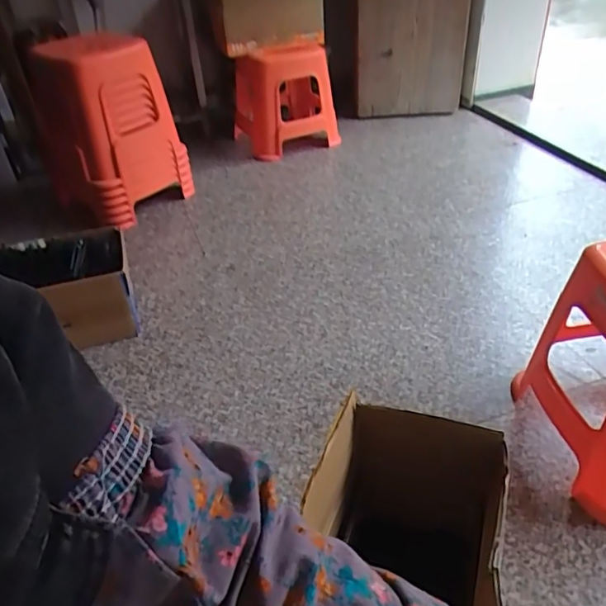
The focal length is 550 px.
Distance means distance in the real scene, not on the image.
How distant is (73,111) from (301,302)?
727mm

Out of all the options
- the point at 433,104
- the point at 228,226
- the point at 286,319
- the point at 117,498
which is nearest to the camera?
the point at 117,498

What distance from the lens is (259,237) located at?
139.5cm

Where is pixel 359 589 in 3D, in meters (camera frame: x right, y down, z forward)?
(0.027, 0.135, 0.260)

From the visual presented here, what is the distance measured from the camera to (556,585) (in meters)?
0.74

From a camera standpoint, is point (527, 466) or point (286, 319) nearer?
point (527, 466)

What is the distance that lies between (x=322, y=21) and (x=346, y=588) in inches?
60.91

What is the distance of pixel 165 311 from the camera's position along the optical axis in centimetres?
121.5

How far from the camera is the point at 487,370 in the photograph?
1043 millimetres

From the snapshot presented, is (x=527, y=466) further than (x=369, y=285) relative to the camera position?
No

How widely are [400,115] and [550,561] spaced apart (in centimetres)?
156.9

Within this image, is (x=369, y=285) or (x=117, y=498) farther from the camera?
(x=369, y=285)

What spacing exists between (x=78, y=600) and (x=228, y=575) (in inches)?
2.48

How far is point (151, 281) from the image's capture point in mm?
1291

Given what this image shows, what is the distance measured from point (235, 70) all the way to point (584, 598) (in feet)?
5.08

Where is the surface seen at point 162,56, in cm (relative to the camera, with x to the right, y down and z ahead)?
(-46.5, -81.5, 182.4)

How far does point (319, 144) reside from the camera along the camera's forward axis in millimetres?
1718

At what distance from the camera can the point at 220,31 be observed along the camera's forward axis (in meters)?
1.59

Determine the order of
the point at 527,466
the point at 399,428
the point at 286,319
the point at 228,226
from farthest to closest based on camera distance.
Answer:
1. the point at 228,226
2. the point at 286,319
3. the point at 527,466
4. the point at 399,428

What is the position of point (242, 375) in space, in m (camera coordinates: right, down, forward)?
(-0.117, 0.139, 1.065)

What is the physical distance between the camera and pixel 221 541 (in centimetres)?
25.4

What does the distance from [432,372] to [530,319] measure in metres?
0.26

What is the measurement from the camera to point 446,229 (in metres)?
1.43
